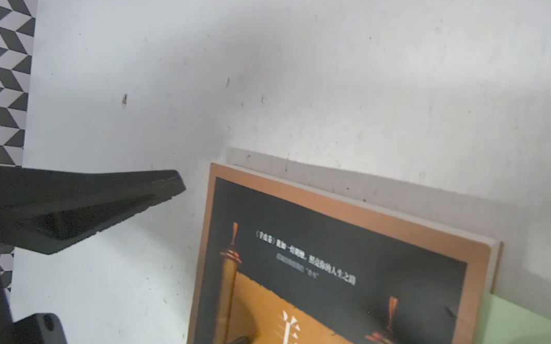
The camera's distance to the spot at pixel column 196, row 20 comes out to 23.2 cm.
The camera depth at the spot at pixel column 318, row 110 is 15.6 cm.
distance from the spot at pixel column 286, row 14 to the spot at pixel column 449, row 47 is roughly 8.6 cm
When the spot at pixel column 452, row 216 and the spot at pixel column 329, row 106 are compared by camera distance, the farther is the spot at pixel column 329, row 106.
Seen from the camera, the spot at pixel column 449, row 47 lies at a depth of 11.5 cm.
The spot at pixel column 286, row 14 is at a depth of 17.4 cm.
The camera's distance to the spot at pixel column 158, row 103 comes out to 26.1 cm.
